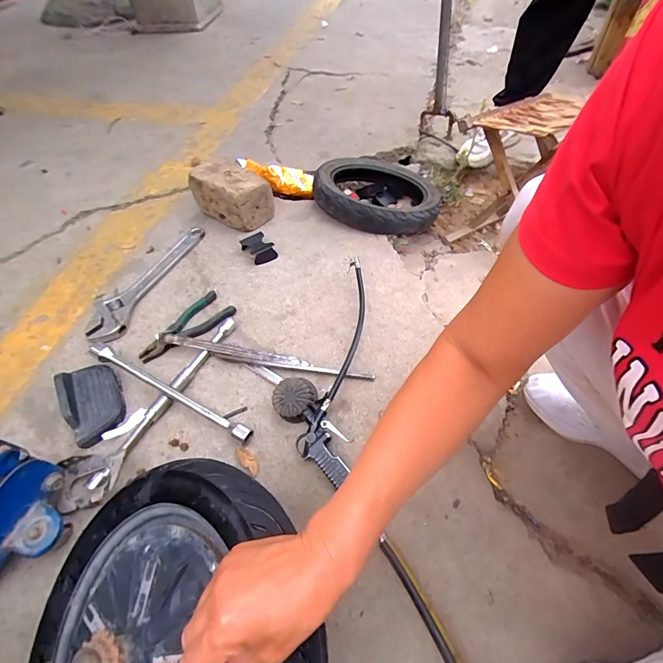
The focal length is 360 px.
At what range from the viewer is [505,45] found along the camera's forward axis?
5.731 ft

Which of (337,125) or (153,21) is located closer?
(337,125)

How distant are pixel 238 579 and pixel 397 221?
2.555 feet

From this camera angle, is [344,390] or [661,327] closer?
[661,327]

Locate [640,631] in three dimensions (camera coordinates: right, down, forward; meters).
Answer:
(0.363, 0.353, 0.421)

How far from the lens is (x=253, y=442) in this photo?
581mm

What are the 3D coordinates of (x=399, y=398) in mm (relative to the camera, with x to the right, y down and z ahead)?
(64, 63, 337)

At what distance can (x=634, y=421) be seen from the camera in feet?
0.819

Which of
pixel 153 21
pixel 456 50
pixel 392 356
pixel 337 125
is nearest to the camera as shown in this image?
pixel 392 356

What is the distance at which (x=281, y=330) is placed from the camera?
2.328 feet

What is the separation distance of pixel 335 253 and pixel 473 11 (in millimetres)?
2295

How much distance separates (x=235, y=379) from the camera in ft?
2.128

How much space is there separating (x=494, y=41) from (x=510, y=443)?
2112 mm

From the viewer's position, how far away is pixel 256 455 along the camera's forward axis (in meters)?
0.569

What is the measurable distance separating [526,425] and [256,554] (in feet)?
1.608

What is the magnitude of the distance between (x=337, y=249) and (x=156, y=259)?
16.40 inches

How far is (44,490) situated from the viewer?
48.5cm

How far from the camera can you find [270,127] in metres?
1.236

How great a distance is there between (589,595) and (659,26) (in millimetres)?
572

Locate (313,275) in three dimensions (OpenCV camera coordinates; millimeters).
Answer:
(-41, -125, 803)

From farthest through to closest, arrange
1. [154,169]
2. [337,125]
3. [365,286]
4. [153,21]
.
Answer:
[153,21] → [337,125] → [154,169] → [365,286]

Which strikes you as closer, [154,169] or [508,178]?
[508,178]

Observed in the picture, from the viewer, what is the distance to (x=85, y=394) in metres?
0.600
